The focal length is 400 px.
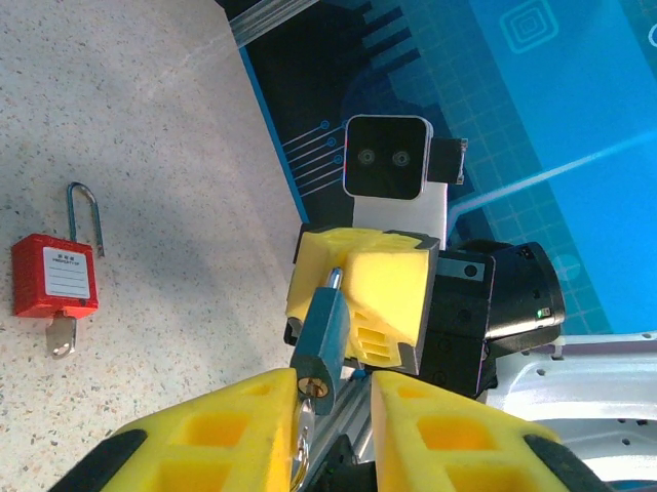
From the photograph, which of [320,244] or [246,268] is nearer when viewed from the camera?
[320,244]

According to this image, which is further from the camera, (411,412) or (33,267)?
(33,267)

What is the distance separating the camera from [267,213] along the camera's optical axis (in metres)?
0.593

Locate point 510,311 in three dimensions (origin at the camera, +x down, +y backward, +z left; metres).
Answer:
(0.041, -0.251, -0.115)

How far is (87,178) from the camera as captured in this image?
307 mm

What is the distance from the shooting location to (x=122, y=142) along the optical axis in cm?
36.0

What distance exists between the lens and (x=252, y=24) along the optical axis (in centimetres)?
79.2

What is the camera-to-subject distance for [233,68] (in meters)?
0.691

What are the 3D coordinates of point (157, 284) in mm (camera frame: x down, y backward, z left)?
(33, -334, 143)

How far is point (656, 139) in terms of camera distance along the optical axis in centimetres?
60.6

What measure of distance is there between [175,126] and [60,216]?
0.210 meters

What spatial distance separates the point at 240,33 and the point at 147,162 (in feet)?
1.791

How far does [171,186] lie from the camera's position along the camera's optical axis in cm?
40.3

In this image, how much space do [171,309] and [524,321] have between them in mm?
272

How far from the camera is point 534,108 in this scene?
66.0 cm

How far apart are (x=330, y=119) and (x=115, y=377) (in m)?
0.625

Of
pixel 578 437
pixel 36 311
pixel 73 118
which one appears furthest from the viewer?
pixel 578 437
